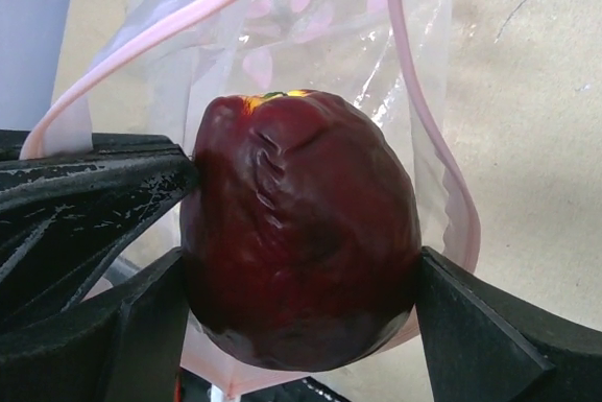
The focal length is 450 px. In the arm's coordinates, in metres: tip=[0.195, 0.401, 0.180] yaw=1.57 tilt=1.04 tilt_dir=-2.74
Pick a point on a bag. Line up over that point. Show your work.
Bag: at (274, 9)
Where the gripper would land: (304, 268)
Offset right in the picture ≈ -0.122 m
Offset up in the picture ≈ 0.186 m
Picture right, in the arm's axes = (cos(yaw), sin(yaw)) = (cos(1.57), sin(1.57)) = (0.001, 1.000)
Picture up, in the arm's axes = (-sin(yaw), cos(yaw)) = (-1.000, 0.001)
Move = offset right × picture right + offset up × picture up = -0.122 × (0.001, 1.000) + 0.186 × (-1.000, 0.001) = (-0.186, -0.122) m
Goal = tip + move = (0.195, 0.401) + (-0.186, -0.122) = (0.009, 0.279) m
Length of the move = √((-0.186)² + (-0.122)²) = 0.222 m
Lined up before moving (within 0.02 m)? 0.222 ≥ 0.02, so no
